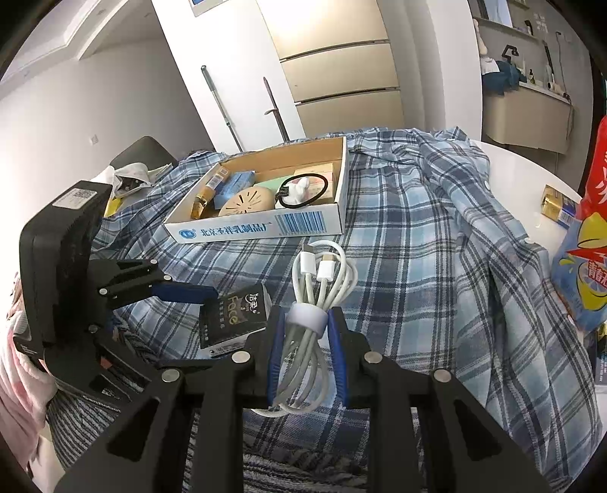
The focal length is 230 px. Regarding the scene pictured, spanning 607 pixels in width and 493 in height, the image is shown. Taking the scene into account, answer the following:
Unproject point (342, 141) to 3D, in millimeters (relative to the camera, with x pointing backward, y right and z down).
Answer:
(-328, 61, -173)

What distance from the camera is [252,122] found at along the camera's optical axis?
5.132 ft

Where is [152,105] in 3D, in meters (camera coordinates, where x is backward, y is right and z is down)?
(-2.155, -2.001, -1.975)

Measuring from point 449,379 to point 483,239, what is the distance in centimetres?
12.6

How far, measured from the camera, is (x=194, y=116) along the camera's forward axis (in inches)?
113.26

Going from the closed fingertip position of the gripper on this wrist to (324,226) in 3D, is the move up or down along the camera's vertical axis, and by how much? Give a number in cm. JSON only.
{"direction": "up", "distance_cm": 6.3}

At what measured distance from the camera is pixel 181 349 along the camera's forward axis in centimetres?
18.8

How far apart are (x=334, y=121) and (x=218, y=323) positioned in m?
1.128

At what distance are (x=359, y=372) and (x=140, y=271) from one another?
0.190m

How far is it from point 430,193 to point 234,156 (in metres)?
0.436

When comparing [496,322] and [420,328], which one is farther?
[420,328]

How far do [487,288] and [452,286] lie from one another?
3.4cm

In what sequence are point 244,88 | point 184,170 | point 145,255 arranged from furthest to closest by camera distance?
point 244,88 > point 184,170 > point 145,255

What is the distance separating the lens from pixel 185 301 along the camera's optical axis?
185mm

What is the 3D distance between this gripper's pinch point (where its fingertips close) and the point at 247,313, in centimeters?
6.3

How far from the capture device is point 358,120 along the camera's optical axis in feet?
3.243

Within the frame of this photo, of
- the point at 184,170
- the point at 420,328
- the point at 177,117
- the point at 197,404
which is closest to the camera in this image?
the point at 197,404

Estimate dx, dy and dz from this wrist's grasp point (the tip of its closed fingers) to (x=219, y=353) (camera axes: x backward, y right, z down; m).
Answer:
(-0.042, -0.070, 0.046)

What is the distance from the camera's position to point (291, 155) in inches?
14.29

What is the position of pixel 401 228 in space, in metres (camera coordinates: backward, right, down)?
(-0.219, 0.099, -0.025)

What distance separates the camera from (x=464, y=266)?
151 mm

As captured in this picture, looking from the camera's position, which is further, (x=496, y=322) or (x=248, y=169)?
(x=248, y=169)

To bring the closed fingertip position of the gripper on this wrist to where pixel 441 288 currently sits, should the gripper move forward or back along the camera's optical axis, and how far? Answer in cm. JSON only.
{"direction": "forward", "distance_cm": 3.0}

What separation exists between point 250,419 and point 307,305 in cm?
10.0

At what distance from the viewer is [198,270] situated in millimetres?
259

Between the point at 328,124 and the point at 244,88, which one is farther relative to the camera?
the point at 244,88

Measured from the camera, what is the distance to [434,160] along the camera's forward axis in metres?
0.228
